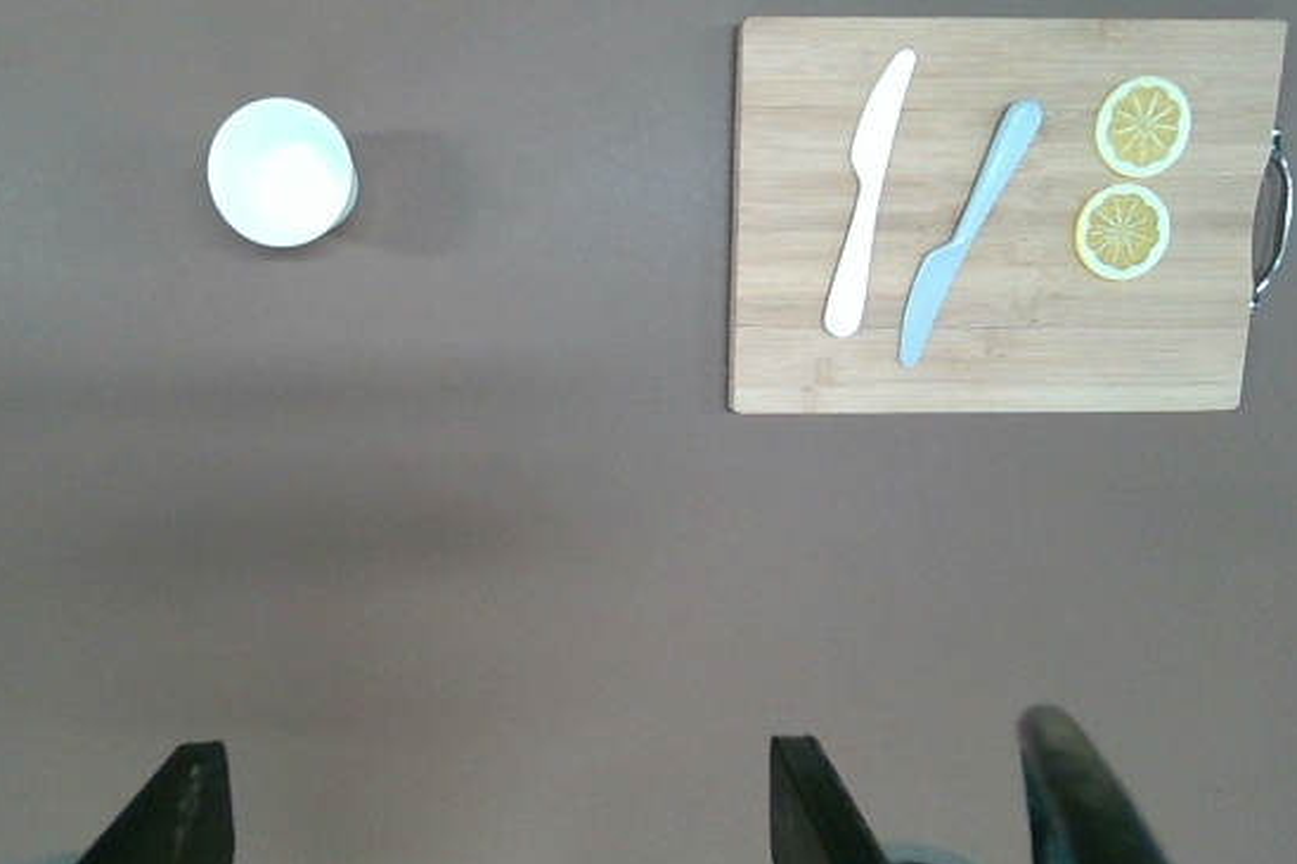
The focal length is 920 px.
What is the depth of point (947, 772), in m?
0.630
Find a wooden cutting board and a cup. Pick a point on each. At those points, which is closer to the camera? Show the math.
Wooden cutting board: pixel (1035, 332), depth ≈ 57.2 cm
Cup: pixel (282, 178), depth ≈ 50.9 cm
Depths: 50.9 < 57.2
Answer: cup
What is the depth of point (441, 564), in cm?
60.0
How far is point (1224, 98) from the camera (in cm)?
55.1
